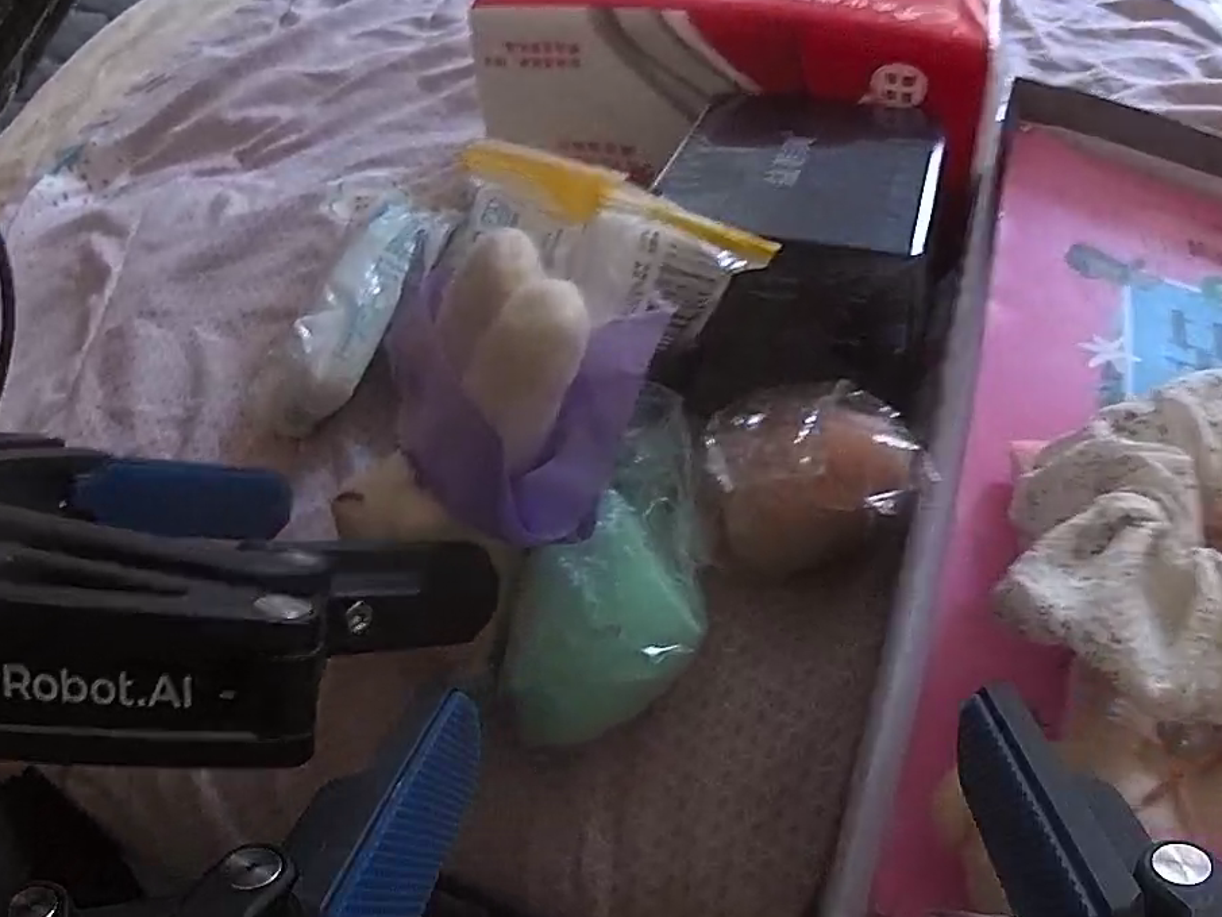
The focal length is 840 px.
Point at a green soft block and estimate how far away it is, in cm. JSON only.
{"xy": [609, 634], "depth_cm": 16.3}
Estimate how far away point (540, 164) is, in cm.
18.5
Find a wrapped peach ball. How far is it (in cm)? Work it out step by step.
Pixel: (810, 474)
Edge pixels: (710, 496), (917, 458)
Apparent size = √((917 - 710)² + (496 - 458)²) = 210 px
True size ≈ 4.6 cm
Distance = focal length × true size / apparent size = 840 × 4.6 / 210 = 18.4 cm
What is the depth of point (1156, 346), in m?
0.246
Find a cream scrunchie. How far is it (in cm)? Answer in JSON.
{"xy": [1188, 551], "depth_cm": 14.2}
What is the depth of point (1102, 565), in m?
0.139
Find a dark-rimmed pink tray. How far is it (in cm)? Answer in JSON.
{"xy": [1214, 308], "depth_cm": 25.6}
